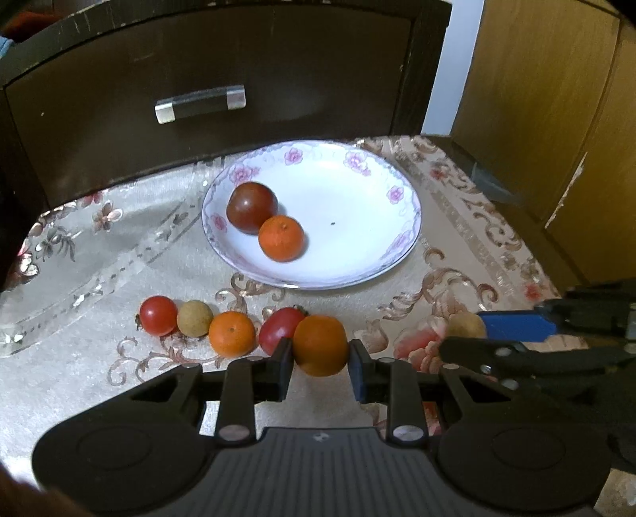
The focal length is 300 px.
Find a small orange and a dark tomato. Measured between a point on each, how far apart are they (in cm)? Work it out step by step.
Small orange: at (280, 238), depth ≈ 20.7 cm
Dark tomato: at (251, 207), depth ≈ 21.5 cm
Difference in the image plane ≈ 3.5 cm
Depth difference = 21.5 - 20.7 = 0.8 cm
Total distance = sqrt(difference in the image plane^2 + depth difference^2) = sqrt(3.5^2 + 0.8^2) = 3.6 cm
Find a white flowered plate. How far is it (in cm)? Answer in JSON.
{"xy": [358, 255], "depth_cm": 23.0}
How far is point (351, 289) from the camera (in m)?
0.222
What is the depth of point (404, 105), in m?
0.307
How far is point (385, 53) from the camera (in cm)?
24.9
